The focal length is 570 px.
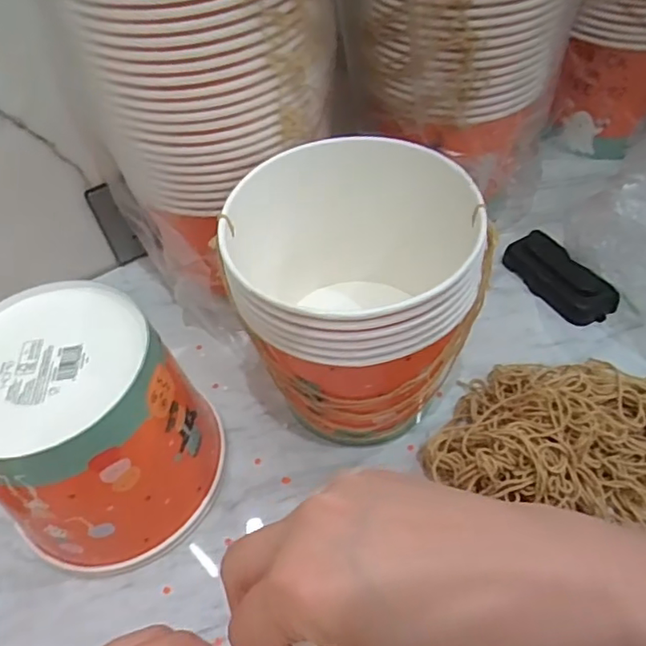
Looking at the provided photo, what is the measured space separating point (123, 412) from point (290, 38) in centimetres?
25.5

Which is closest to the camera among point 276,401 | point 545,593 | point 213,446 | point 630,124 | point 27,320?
point 545,593

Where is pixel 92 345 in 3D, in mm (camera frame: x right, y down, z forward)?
(-145, 14, 356)

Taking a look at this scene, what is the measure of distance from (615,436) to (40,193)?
1.658 ft

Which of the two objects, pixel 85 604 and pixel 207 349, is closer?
pixel 85 604

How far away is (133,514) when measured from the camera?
368 millimetres

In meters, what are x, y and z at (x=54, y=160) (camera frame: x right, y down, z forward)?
(-0.235, -0.142, 0.496)

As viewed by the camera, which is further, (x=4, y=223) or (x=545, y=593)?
(x=4, y=223)

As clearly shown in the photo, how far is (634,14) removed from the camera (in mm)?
514

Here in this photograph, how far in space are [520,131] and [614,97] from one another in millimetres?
174

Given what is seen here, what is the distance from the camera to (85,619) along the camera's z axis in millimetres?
376

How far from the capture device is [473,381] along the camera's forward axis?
47.3cm

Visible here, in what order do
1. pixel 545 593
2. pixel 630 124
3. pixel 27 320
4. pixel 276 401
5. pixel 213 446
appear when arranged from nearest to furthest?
1. pixel 545 593
2. pixel 27 320
3. pixel 213 446
4. pixel 276 401
5. pixel 630 124

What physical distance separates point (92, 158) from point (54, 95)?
0.06m

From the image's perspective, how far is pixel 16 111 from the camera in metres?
0.46

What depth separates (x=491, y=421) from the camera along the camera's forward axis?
1.304 ft

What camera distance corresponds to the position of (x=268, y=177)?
1.265 feet

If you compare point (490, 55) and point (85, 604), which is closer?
point (85, 604)

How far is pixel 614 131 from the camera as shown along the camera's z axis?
24.45 inches

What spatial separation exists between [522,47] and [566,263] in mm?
188

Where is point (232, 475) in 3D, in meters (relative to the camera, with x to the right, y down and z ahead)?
(-0.070, 0.117, 0.435)

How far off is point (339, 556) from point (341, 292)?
0.32 m

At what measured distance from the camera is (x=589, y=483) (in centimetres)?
37.8
